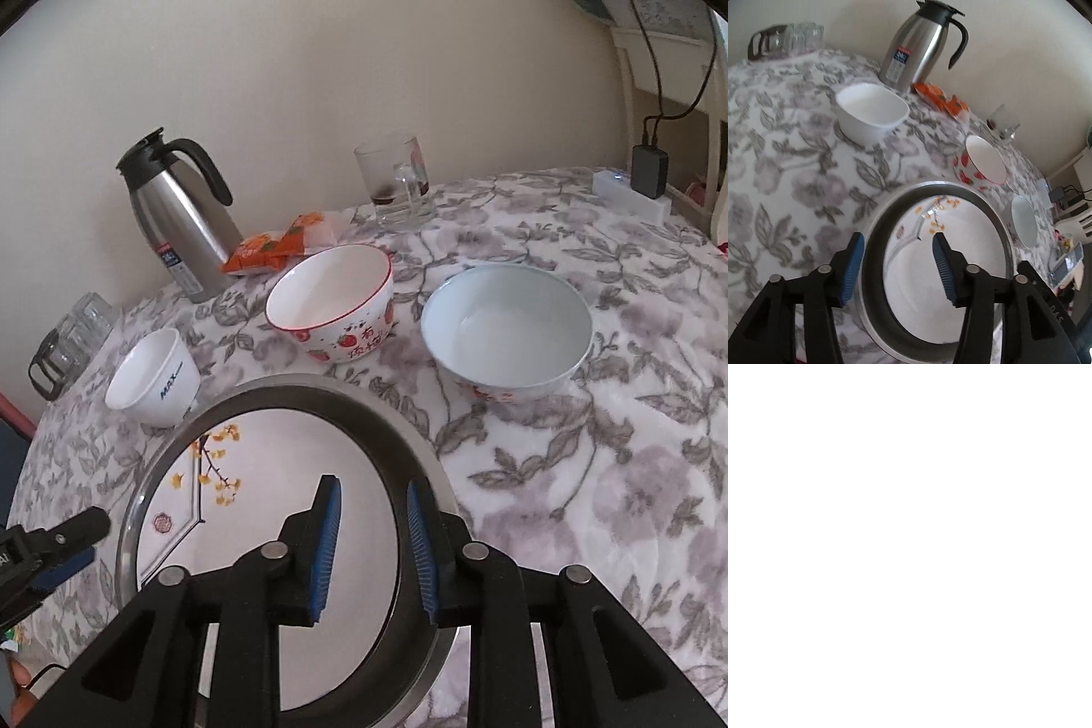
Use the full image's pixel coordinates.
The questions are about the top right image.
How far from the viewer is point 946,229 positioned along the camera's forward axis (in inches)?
8.60

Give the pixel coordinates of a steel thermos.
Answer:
[920, 45]

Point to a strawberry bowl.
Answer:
[982,165]

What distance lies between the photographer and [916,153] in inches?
12.27

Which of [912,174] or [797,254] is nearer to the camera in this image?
[797,254]

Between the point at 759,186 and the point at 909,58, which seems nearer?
the point at 759,186

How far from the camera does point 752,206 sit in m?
0.15

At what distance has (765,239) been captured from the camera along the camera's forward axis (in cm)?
14.4

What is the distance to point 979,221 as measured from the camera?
226 millimetres

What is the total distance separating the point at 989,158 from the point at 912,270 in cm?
28.4

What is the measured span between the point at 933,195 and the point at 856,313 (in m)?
0.17

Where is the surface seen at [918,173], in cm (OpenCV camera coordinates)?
(1.5, -1.4, 29.2)

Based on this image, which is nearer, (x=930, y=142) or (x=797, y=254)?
(x=797, y=254)

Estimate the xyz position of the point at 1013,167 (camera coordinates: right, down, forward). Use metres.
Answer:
(0.332, -0.052, 0.479)

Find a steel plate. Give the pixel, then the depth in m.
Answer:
(875, 322), 0.111 m

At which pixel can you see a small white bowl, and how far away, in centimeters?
[873, 112], 29.9 centimeters

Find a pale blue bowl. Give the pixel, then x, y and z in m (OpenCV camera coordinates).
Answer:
(1023,221), at (0.262, 0.085, 0.322)

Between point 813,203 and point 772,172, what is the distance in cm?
8.2

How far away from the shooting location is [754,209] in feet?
0.50

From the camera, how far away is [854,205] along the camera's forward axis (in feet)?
0.72

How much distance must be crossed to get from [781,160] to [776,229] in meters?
0.10

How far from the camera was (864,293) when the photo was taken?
12.1 cm
